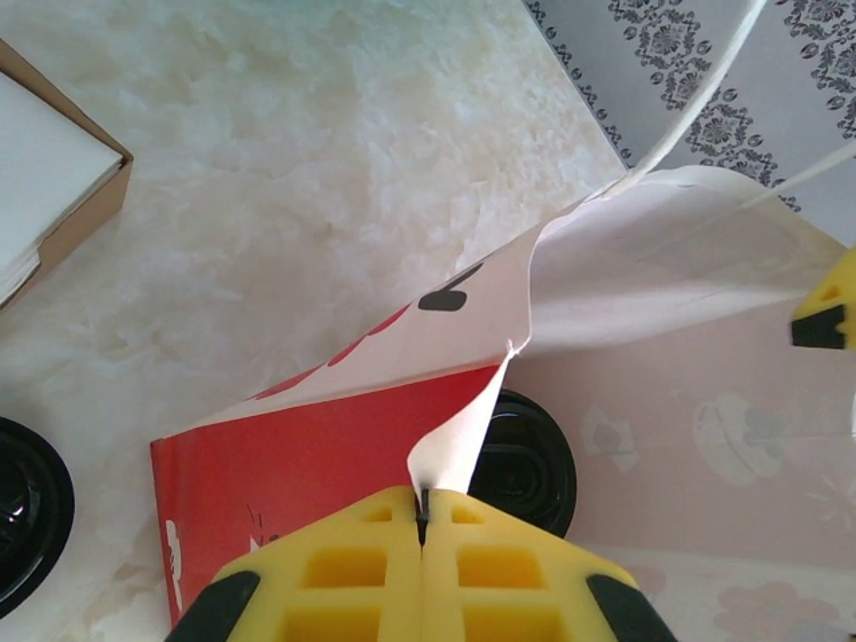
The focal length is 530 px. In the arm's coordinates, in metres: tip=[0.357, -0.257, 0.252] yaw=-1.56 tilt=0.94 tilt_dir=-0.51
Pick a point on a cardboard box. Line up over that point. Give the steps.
Cardboard box: pixel (82, 224)
Where the gripper would land: (253, 508)
Error right in the picture ~ -0.068 m
Error up in the picture ~ 0.133 m
Picture right, in the arm's axes = (cos(yaw), sin(yaw)) = (cos(-1.56), sin(-1.56)) = (0.011, -1.000)
Picture up, in the arm's axes = (-sin(yaw), cos(yaw)) = (1.000, 0.011)
Move = error right * picture right + error up * picture up = -0.068 * (0.011, -1.000) + 0.133 * (1.000, 0.011) = (0.132, 0.069) m
Goal = tip + move = (0.357, -0.257) + (0.132, 0.069) = (0.489, -0.188) m
Distance to move = sqrt(0.132**2 + 0.069**2) = 0.149 m
Lined up to begin with (within 0.02 m)? 0.149 >= 0.02, so no
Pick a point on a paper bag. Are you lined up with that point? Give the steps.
Paper bag: pixel (637, 310)
Where the gripper would land: (253, 508)
Error right in the picture ~ 0.153 m
Error up in the picture ~ 0.086 m
Picture right, in the arm's axes = (cos(yaw), sin(yaw)) = (cos(-1.56), sin(-1.56)) = (0.011, -1.000)
Picture up, in the arm's axes = (-sin(yaw), cos(yaw)) = (1.000, 0.011)
Move = error right * picture right + error up * picture up = 0.153 * (0.011, -1.000) + 0.086 * (1.000, 0.011) = (0.088, -0.152) m
Goal = tip + move = (0.357, -0.257) + (0.088, -0.152) = (0.445, -0.409) m
Distance to move = sqrt(0.088**2 + (-0.152)**2) = 0.176 m
Lined up (within 0.02 m)? 0.176 >= 0.02, so no
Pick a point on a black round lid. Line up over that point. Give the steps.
Black round lid: pixel (36, 494)
Where the gripper would land: (253, 508)
Error right in the picture ~ -0.062 m
Error up in the picture ~ 0.005 m
Picture right, in the arm's axes = (cos(yaw), sin(yaw)) = (cos(-1.56), sin(-1.56)) = (0.011, -1.000)
Picture up, in the arm's axes = (-sin(yaw), cos(yaw)) = (1.000, 0.011)
Move = error right * picture right + error up * picture up = -0.062 * (0.011, -1.000) + 0.005 * (1.000, 0.011) = (0.004, 0.062) m
Goal = tip + move = (0.357, -0.257) + (0.004, 0.062) = (0.361, -0.195) m
Distance to move = sqrt(0.004**2 + 0.062**2) = 0.062 m
Lined up to begin with (within 0.02 m)? 0.062 >= 0.02, so no
